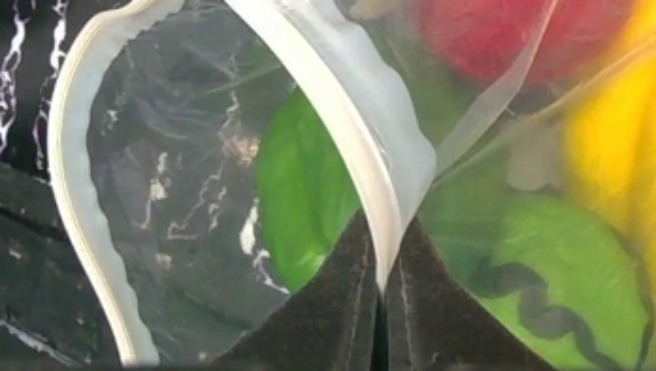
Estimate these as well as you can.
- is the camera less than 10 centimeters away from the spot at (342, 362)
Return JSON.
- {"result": true}
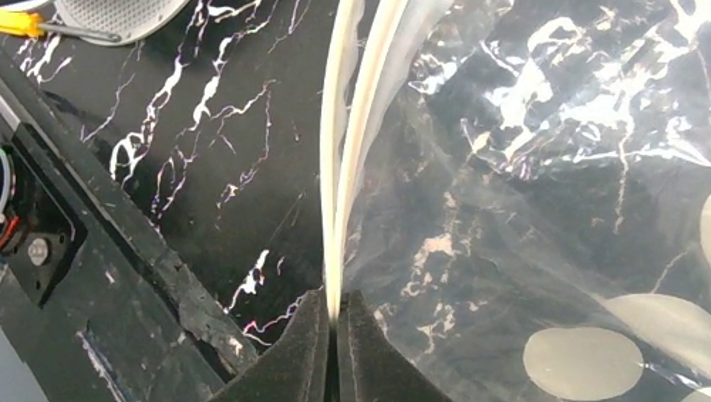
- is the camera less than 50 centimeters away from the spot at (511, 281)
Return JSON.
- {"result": true}
